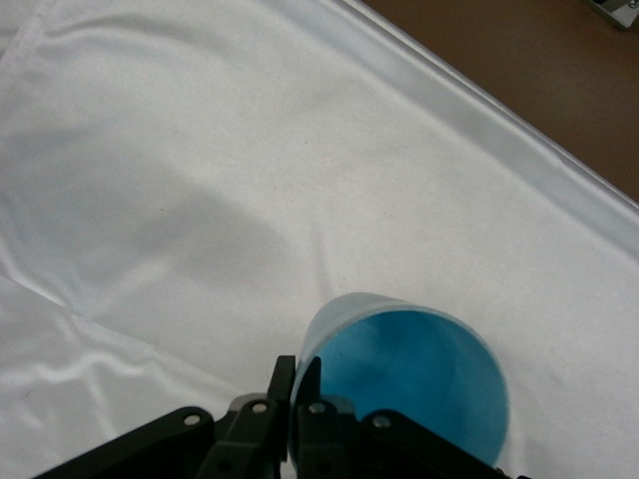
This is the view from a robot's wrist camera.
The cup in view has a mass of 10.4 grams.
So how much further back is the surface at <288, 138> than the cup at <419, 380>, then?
14.5 cm.

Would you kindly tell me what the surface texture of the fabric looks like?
The fabric has a slight sheen, with soft wrinkles and creases in places.

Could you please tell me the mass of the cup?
The cup has a mass of 10.4 grams.

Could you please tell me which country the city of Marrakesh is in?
Marrakesh is in Morocco.

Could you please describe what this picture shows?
A black gripper is at the rim of a cup with a blue inside, over a white cloth with a brown surface visible beyond its edge.

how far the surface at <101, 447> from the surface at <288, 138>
28.5 cm.

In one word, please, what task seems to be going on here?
Grasping

